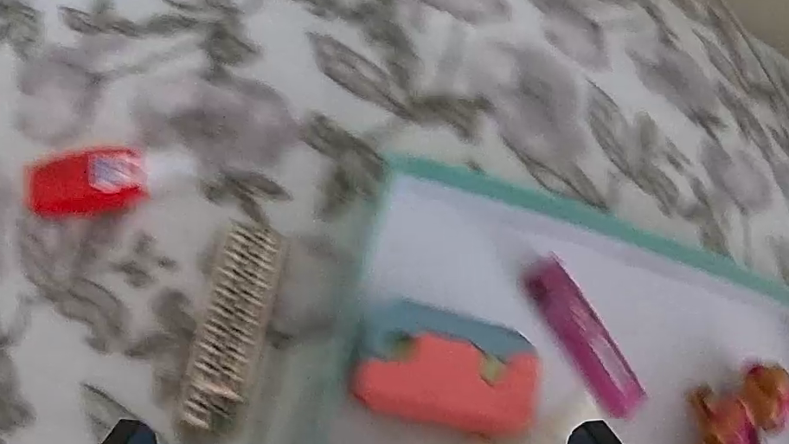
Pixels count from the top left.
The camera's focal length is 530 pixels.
(1) Am I right that the gold-patterned clip @ (x=228, y=343) is wider than 1 cm? Format: JSON
Solution: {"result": true}
(2) How far into the scene is the gold-patterned clip @ (x=228, y=343), counting from the camera? Measure in cm. Format: JSON
Solution: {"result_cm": 19.4}
(3) how long is the gold-patterned clip @ (x=228, y=343) actually, not in the image
Measure in cm. Format: JSON
Solution: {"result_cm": 8.5}
(4) The floral blanket @ (x=454, y=18) is how far from the camera? Measure in cm. Format: JSON
Solution: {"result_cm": 26.3}
